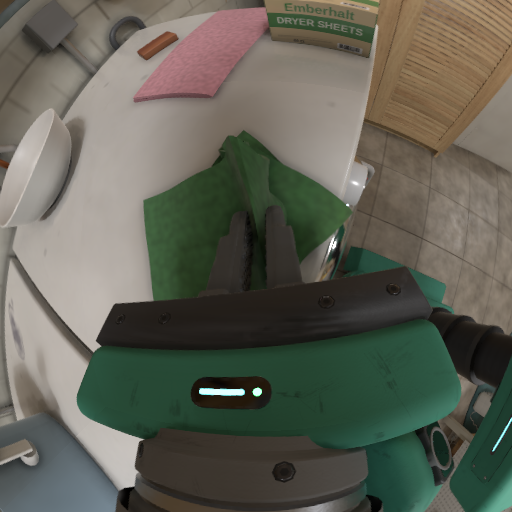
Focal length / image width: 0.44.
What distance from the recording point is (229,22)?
0.212 meters

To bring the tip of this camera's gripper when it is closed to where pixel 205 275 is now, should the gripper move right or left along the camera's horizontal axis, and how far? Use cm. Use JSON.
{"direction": "left", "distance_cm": 4.0}

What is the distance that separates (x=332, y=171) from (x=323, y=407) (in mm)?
171

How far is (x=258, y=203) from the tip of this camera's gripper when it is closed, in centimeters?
2.1

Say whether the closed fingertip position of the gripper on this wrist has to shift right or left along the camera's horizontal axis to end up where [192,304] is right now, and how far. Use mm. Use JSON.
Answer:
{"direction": "left", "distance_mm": 23}

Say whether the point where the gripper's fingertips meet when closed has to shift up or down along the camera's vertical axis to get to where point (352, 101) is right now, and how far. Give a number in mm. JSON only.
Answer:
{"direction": "up", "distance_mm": 130}

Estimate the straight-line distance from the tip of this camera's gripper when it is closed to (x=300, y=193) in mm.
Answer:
39

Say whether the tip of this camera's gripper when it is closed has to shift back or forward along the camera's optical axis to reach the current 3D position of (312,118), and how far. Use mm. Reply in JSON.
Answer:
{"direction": "forward", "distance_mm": 24}

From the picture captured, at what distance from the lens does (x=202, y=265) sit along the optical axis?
16.5 cm

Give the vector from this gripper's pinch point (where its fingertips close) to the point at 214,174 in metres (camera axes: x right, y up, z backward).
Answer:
(-0.033, 0.037, -0.007)

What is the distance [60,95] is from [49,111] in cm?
19.7

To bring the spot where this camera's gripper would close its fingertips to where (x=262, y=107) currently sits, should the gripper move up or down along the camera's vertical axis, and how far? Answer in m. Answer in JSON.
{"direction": "up", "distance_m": 0.122}

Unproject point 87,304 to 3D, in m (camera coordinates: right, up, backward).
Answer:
(-0.191, -0.055, -0.198)

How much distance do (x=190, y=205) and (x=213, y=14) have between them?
0.434 meters

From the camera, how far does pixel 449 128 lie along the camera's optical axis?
0.655m

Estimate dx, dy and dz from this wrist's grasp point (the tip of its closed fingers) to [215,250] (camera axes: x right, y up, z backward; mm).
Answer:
(-33, -20, -14)

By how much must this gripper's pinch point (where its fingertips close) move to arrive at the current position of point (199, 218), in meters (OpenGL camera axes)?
(-0.046, 0.005, -0.014)

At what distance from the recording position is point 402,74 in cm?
55.9

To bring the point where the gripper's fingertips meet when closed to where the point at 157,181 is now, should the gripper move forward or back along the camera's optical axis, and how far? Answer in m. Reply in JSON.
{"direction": "forward", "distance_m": 0.045}

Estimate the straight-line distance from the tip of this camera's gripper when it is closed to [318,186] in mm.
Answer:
52
